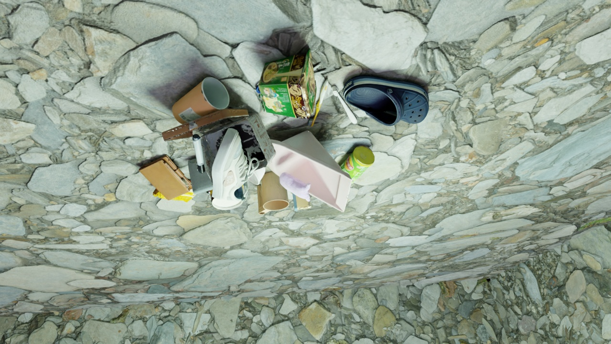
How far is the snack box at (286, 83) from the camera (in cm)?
95.3
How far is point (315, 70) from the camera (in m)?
1.006
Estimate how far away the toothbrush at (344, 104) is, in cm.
112.8
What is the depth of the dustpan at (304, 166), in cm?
123.6
